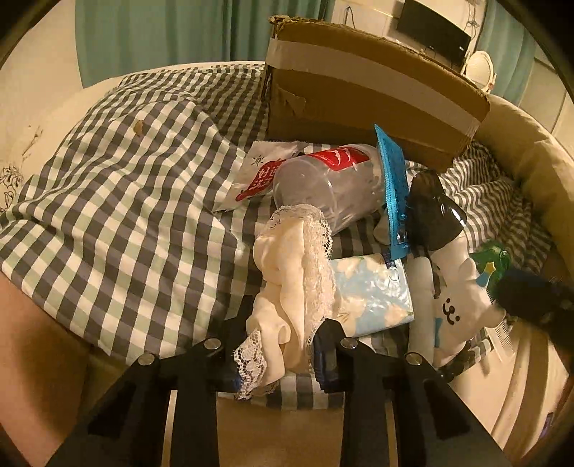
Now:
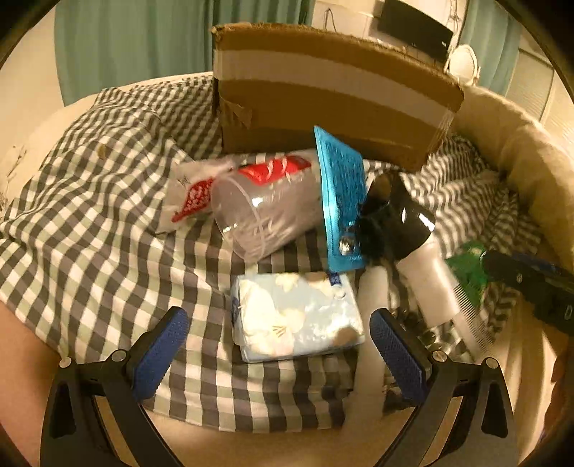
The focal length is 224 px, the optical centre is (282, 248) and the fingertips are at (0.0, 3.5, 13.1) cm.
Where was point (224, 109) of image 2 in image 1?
[277, 97]
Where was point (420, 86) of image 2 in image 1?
[453, 95]
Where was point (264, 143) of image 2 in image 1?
[304, 133]
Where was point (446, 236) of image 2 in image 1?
[469, 234]
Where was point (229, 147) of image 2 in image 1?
[273, 133]
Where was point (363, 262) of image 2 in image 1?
[407, 251]
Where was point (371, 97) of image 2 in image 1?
[411, 100]
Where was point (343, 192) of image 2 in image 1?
[397, 186]
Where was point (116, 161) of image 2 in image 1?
[155, 139]
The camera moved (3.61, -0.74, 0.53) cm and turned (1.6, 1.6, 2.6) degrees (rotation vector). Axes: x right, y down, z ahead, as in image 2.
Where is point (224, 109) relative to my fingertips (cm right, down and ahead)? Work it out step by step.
Same point in image 1: (277, 97)
Lens distortion: too large to triangulate
Depth ~ 18.0 cm
Right of the camera ~ -5.5 cm
Down from the camera ~ -13.3 cm
From the fingertips = (right, down, depth) - fingertips = (-5.5, -13.3, 18.0) - (0.0, 3.5, 13.1) = (-5.5, -16.8, 4.9) cm
If I closed now, would that point be between the fingertips? no
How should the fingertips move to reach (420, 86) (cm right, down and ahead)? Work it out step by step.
Same point in image 1: (453, 95)
Lens distortion: too large to triangulate
Depth ~ 14.7 cm
Right of the camera ~ 14.0 cm
Down from the camera ~ -16.3 cm
From the fingertips = (right, down, depth) - fingertips = (14.0, -16.3, 14.7) - (0.0, 3.5, 13.1) = (14.0, -19.8, 1.6) cm
If I closed now, would that point be between the fingertips? no
